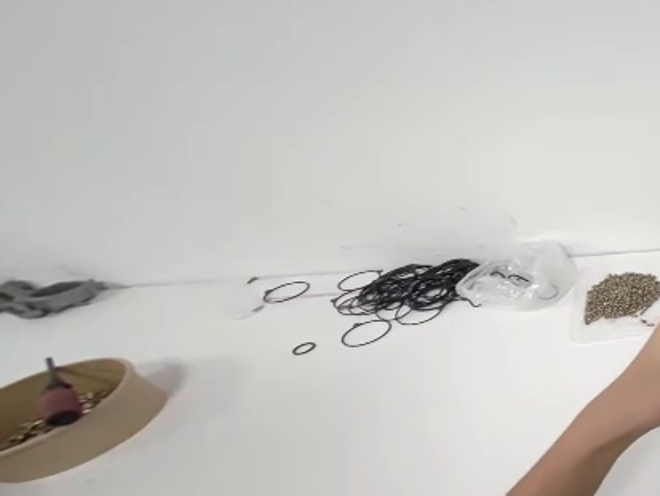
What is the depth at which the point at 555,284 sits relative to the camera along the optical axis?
2.135ft

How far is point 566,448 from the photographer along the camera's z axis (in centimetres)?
26.0

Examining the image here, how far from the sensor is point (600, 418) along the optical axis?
9.81 inches

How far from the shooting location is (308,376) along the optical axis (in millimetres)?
752

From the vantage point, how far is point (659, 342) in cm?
23.6

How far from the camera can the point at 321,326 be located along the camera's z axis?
2.712 feet

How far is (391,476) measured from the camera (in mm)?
632

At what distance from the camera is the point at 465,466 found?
58.6cm

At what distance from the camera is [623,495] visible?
368mm
